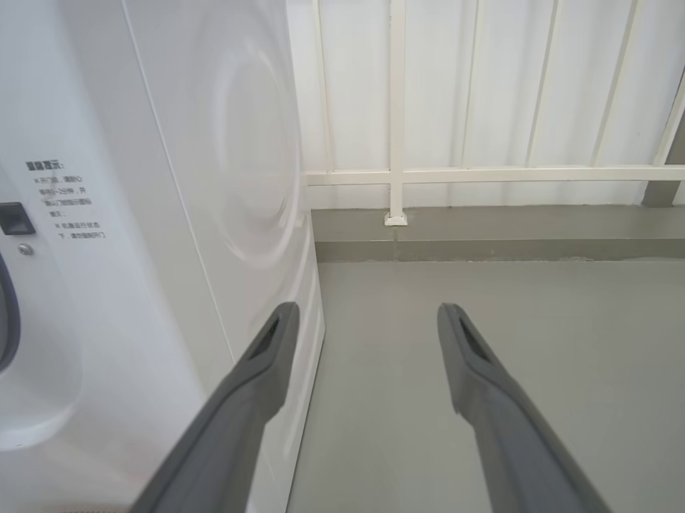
- Distance, the low grey kerb at x=541, y=239 to the white wall at x=501, y=90? (Unit: inches) Digits only.
= 16.1
- is the white railing at x=541, y=174 nearer to camera compared to the spot at pixel x=551, y=330
Yes or no?
= No
- Estimate the true distance between the white railing at x=541, y=174 and the spot at pixel x=178, y=248. (Unit: inches) Digits only.
= 38.1
- Between the spot at pixel x=462, y=122 and the spot at pixel x=520, y=221, what's the distance? (Unit: inches) Digits only.
= 13.1
- Tell me the distance from the camera to the low grey kerb at x=541, y=239. (Unit: inches) Digits only.
= 35.7
- From where this photo was taken, how far away is the white wall at x=501, y=90? (Unit: inches) Digits only.
= 35.5
- Tell me how far it is between the spot at pixel x=414, y=107 and the spot at pixel x=551, y=330. (Unit: inches) Digits only.
= 25.9
- Give me the depth of the spot at pixel x=178, y=248. (Unit: inches) Digits only.
= 9.0
